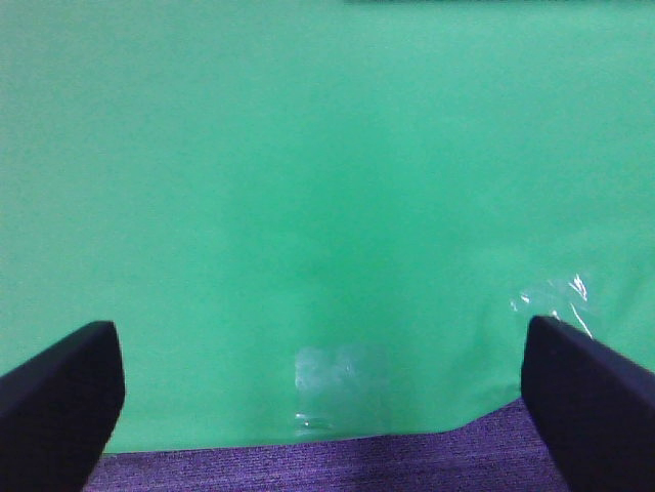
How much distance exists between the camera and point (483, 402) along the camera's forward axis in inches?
12.46

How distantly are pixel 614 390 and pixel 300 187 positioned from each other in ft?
0.968

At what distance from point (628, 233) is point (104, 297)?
36.5cm

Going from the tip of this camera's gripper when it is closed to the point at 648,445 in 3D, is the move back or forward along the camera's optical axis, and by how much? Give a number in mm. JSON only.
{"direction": "back", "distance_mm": 41}

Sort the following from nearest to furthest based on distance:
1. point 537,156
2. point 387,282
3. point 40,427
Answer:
point 40,427 → point 387,282 → point 537,156

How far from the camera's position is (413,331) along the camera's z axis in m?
0.332

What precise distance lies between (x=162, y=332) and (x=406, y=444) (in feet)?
0.555

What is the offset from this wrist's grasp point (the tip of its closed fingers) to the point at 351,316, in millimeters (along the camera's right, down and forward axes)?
(17, 30, 215)

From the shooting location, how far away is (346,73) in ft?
1.332

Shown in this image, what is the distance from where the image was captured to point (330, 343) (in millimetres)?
328

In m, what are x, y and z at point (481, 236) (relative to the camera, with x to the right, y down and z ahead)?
(0.110, 0.009, 0.358)

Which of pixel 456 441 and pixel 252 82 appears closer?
pixel 456 441

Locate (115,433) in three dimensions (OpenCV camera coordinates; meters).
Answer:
(-0.127, 0.126, 0.307)

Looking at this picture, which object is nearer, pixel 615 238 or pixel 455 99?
pixel 615 238

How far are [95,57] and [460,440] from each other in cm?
38.7

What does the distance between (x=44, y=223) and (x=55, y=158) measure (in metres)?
0.052

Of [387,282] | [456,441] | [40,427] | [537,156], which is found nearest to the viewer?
[40,427]

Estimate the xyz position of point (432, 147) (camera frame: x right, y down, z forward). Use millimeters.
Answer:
(81, -58, 384)

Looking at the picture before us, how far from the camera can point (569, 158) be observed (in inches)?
15.04

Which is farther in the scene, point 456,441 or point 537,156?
point 537,156

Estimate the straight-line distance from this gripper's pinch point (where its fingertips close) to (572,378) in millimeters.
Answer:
53

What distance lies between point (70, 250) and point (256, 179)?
0.447ft

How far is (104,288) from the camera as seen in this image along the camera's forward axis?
0.341 meters

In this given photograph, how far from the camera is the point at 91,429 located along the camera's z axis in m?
0.105

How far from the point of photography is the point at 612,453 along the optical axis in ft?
0.294

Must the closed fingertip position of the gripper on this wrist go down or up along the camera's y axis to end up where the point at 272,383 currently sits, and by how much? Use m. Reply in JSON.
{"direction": "down", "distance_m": 0.069}

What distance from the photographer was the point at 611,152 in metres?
0.385
